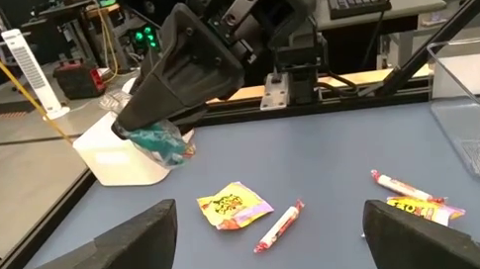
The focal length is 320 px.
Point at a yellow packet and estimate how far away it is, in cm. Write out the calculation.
Pixel: (436, 212)
Opposite edges: (388, 198), (457, 218)
Size in pixels = sqrt((457 - 388)**2 + (218 - 198)**2) = 72 px
Actual size ~ 7.1 cm
Depth = focal length * actual size / size in pixels = 320 * 7.1 / 72 = 31.6 cm
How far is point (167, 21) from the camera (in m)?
0.20
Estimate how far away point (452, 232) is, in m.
0.08
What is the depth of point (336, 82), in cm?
63.5
